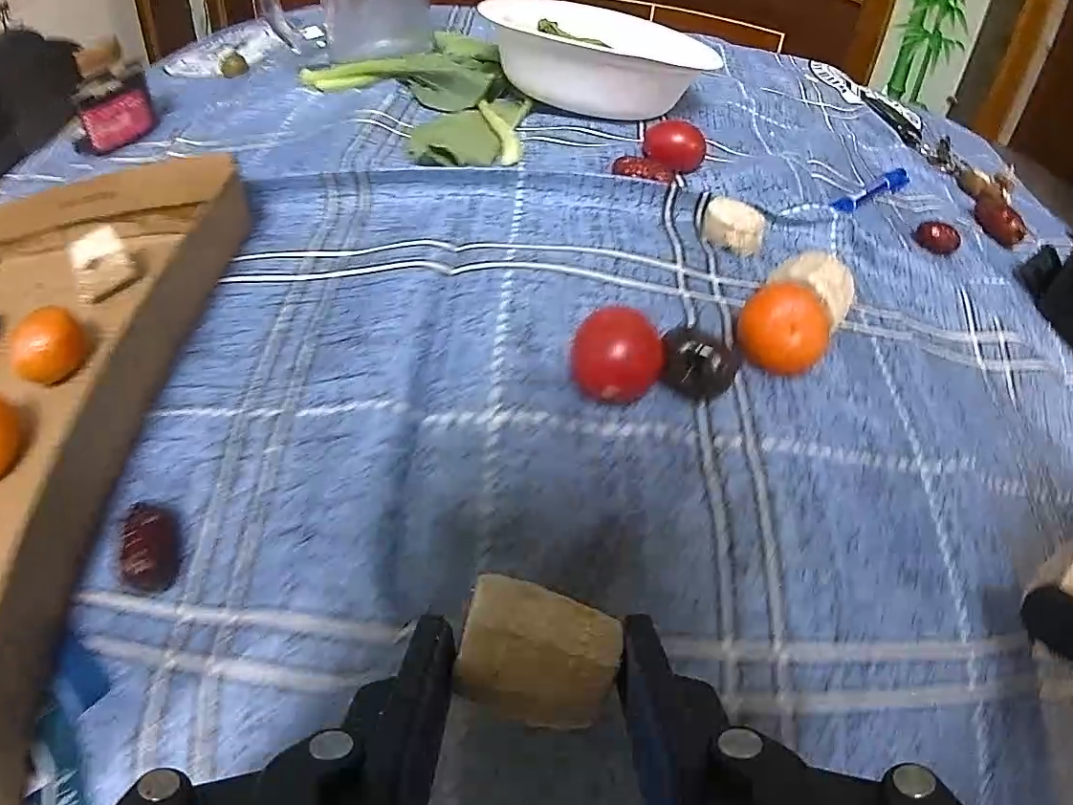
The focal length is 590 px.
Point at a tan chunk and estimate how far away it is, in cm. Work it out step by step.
Position in the image: (536, 652)
Opposite edges: (463, 633), (613, 679)
Span in the image = √((613 − 463)² + (679 − 633)²) = 157 px
Physical span ≈ 3.0 cm
Distance = focal length × physical span / span in the image = 590 × 3.0 / 157 = 11.3 cm
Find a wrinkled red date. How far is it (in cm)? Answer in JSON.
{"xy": [147, 540], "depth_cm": 13.9}
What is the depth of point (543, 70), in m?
0.269
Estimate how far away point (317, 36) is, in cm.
32.2
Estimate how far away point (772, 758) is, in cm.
6.8
